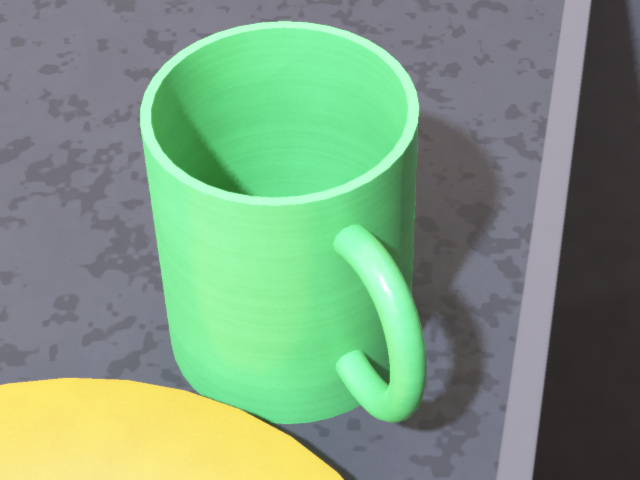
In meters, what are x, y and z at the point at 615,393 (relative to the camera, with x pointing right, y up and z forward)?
(0.074, -0.038, 0.368)

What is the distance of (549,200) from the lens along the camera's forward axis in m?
0.21

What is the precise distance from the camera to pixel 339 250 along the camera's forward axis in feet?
1.31

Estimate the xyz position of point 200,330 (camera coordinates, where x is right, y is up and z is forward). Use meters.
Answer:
(-0.035, -0.027, 0.439)

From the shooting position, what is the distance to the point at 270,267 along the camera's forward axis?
1.332 ft

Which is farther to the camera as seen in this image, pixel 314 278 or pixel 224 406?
pixel 224 406

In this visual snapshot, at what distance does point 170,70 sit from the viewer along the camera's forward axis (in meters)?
0.43

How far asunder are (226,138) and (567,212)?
0.16 metres

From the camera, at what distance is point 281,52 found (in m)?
0.45

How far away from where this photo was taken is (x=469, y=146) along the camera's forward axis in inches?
21.37

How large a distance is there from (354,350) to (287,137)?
0.249 feet

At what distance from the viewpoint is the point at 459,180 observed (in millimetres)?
530

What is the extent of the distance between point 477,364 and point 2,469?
151 mm

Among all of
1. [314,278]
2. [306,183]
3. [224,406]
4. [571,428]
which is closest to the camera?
[571,428]

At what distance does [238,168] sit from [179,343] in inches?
2.38

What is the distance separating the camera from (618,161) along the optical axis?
12.37 inches

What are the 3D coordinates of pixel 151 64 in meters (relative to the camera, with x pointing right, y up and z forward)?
(-0.066, 0.069, 0.579)

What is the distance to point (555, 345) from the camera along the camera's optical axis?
360 mm

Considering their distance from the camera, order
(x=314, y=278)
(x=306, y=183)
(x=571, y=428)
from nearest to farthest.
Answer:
(x=571, y=428)
(x=314, y=278)
(x=306, y=183)

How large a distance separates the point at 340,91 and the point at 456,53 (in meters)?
0.14

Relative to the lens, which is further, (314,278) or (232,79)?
(232,79)

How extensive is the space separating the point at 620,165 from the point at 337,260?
113mm

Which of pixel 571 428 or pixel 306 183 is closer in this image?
pixel 571 428
